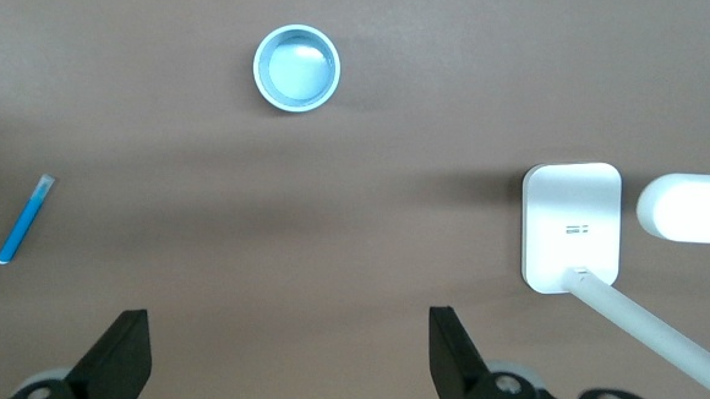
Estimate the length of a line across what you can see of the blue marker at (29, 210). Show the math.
True size ≈ 13.3 cm
Opposite edges: (1, 263), (49, 175)
Size in the image = √((49 − 1)² + (263 − 175)²) = 100 px
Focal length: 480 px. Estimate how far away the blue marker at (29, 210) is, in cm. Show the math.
Depth = focal length × true size ÷ size in the image = 480 × 13.3 ÷ 100 = 63.8 cm
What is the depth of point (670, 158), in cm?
60.1
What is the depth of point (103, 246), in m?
0.623
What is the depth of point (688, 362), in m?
0.393
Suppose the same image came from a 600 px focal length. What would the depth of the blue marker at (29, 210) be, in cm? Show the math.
Depth = focal length × true size ÷ size in the image = 600 × 13.3 ÷ 100 = 79.8 cm
